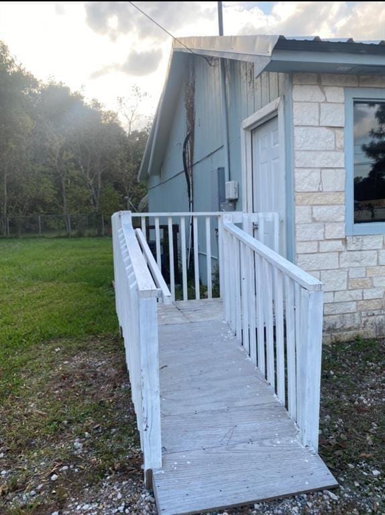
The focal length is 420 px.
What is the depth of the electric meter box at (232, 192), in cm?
566.8
